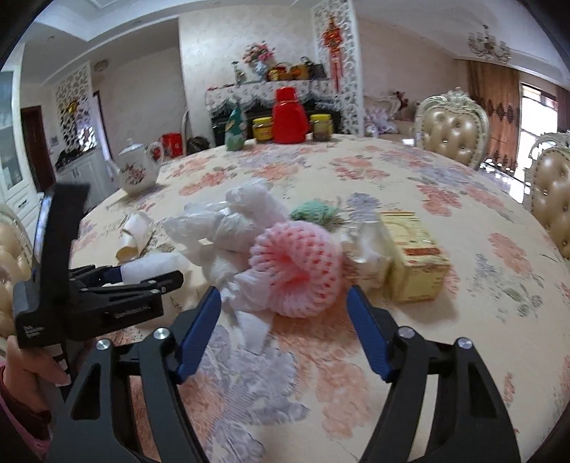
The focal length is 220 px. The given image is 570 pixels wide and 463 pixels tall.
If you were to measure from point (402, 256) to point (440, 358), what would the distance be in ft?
0.41

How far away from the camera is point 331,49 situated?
195.2cm

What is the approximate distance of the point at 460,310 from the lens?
164 millimetres

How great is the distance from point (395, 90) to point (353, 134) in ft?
5.81

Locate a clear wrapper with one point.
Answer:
(367, 249)

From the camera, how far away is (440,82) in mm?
2885

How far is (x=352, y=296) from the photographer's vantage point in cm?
11.4

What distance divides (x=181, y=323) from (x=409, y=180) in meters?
0.53

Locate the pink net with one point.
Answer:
[296, 267]

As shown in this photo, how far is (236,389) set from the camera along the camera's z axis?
138 mm

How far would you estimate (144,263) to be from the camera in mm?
199

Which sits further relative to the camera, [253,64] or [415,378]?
[253,64]

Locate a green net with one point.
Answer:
(314, 212)

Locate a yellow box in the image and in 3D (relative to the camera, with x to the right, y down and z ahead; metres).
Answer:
(413,256), at (0.116, 0.020, 0.172)

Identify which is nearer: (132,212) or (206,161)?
(132,212)

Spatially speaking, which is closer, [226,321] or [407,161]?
[226,321]

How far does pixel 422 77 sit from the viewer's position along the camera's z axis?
2777 millimetres

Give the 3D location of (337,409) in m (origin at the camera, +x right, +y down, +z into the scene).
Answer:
(0.038, 0.127, 0.118)

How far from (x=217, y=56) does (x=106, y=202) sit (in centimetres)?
254.6

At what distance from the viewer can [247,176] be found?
535 mm

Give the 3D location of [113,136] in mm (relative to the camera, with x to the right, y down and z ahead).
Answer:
(-2990, -1707, 2672)
